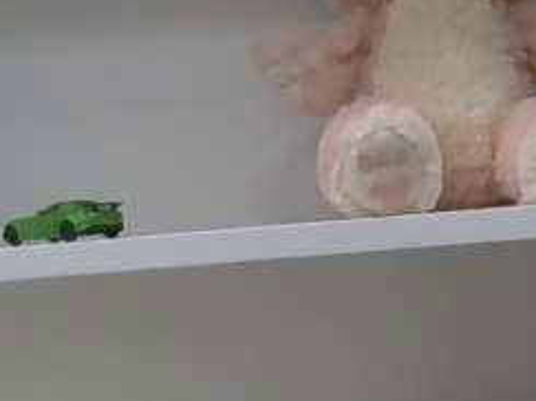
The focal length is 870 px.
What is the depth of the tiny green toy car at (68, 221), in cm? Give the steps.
Physical span ≈ 7.7 cm
Opposite edges: (4, 226), (123, 217)
Span in the image = sqrt((123 - 4)^2 + (226 - 217)^2) = 119 px
Distance = focal length * physical span / span in the image = 870 * 7.7 / 119 = 56.3 cm
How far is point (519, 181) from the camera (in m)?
0.515
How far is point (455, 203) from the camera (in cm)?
57.1
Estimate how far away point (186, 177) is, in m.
0.705
